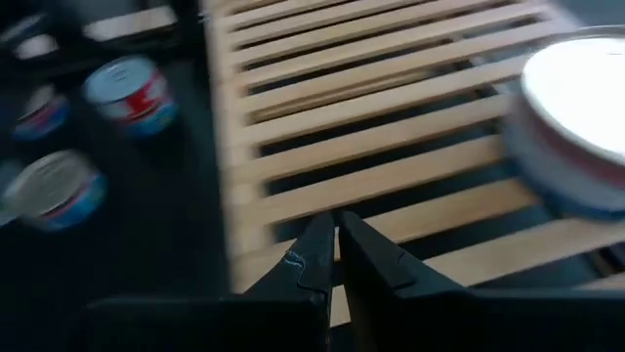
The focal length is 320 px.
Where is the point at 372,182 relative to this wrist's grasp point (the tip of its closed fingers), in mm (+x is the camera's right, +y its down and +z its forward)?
(22, -14, 55)

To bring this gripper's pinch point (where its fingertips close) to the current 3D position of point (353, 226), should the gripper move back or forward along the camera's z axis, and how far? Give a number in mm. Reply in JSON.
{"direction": "back", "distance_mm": 19}

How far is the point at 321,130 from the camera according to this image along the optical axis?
193mm

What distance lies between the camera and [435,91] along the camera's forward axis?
0.196 metres

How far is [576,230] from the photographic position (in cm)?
13.7

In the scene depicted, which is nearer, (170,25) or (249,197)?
(249,197)

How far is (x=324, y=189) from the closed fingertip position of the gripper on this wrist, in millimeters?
57

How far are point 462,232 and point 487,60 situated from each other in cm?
12.9

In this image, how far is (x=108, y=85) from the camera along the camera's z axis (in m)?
0.395

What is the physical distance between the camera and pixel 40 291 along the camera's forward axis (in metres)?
0.330

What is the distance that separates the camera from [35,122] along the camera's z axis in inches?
17.50

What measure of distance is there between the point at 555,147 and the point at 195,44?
564 millimetres

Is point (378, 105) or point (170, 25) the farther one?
point (170, 25)

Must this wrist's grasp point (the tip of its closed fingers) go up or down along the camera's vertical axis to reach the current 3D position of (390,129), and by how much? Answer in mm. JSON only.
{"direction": "up", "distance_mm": 44}

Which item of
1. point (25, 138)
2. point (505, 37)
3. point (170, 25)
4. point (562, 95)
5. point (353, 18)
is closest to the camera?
point (562, 95)

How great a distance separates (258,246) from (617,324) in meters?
0.132

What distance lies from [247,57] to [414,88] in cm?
12.4

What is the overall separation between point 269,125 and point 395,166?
0.080m

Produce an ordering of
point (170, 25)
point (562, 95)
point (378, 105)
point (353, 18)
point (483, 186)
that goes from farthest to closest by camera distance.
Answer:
1. point (170, 25)
2. point (353, 18)
3. point (378, 105)
4. point (483, 186)
5. point (562, 95)

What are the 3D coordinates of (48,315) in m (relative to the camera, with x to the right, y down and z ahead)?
(-0.263, 0.142, 0.315)

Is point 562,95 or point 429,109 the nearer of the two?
point 562,95

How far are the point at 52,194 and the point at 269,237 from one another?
0.338 meters

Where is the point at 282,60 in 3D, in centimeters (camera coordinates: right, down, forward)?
(-2.1, -8.6, 24.0)

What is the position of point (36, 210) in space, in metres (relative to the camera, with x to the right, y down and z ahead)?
(-0.301, 0.040, 0.345)

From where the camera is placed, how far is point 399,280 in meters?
0.062

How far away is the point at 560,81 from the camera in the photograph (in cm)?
13.1

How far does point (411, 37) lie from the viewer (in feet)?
0.744
